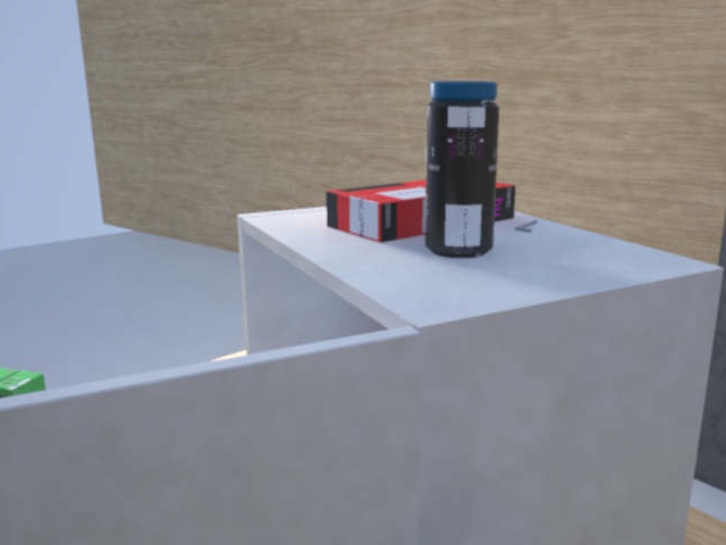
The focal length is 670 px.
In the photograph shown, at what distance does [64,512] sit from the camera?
34.6 cm

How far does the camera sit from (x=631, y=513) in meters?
0.561

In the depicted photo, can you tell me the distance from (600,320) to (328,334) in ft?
1.384

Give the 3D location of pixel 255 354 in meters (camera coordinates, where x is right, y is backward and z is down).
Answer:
(-0.060, -0.378, 0.046)

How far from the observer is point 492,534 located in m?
0.490

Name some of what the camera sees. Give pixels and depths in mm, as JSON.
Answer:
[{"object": "jar", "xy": [461, 168], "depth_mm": 548}]

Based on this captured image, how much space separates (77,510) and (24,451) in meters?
0.043

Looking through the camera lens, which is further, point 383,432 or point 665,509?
point 665,509

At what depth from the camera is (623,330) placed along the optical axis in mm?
499

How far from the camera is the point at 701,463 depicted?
183.6cm

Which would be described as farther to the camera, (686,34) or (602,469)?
(686,34)

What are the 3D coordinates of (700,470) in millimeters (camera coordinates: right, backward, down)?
(962, -1842, 566)

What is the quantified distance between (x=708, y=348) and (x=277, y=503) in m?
0.387

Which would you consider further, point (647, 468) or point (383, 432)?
point (647, 468)

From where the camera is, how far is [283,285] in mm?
799

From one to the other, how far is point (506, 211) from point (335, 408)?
40.6cm

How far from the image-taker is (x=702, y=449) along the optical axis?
182.5cm

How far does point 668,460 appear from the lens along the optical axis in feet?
1.859
